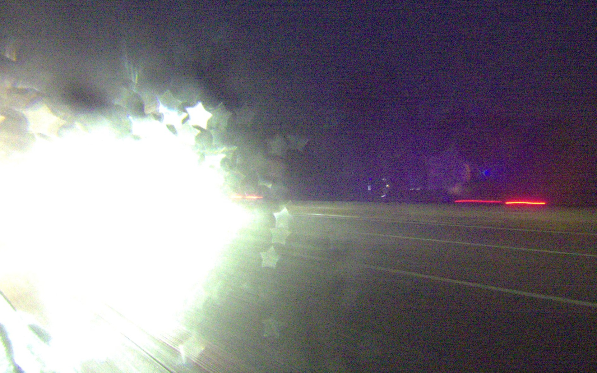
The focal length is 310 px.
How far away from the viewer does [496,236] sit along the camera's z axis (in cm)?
887

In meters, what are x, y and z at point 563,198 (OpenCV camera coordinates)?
(10.87, 0.53, 12.51)

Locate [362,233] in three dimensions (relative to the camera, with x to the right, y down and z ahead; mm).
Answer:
(2226, 1514, 10085)

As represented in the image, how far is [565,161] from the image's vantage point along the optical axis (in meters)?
43.3

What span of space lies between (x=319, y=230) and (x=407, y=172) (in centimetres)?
6982

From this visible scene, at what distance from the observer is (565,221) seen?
10432 millimetres

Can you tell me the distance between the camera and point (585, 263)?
5849mm

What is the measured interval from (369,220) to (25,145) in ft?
42.1

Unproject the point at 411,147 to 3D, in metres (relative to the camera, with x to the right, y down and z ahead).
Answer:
(28.45, -8.83, 74.96)

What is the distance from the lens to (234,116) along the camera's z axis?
2.44m

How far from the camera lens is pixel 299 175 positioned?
73260 mm

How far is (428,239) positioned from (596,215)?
6.09 m

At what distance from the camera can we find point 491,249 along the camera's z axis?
732 cm

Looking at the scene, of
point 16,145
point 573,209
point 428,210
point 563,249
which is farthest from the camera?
point 428,210

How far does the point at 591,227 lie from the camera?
9874 mm

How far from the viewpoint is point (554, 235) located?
8894 millimetres

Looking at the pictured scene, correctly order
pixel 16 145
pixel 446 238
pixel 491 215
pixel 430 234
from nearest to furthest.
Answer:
pixel 16 145 → pixel 446 238 → pixel 430 234 → pixel 491 215

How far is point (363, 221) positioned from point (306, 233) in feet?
14.2

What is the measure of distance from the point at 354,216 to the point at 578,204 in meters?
8.95

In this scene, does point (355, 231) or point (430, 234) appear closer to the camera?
point (430, 234)

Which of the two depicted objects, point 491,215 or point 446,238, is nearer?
point 446,238

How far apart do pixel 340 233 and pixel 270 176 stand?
6773cm

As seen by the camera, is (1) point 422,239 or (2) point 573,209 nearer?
(1) point 422,239
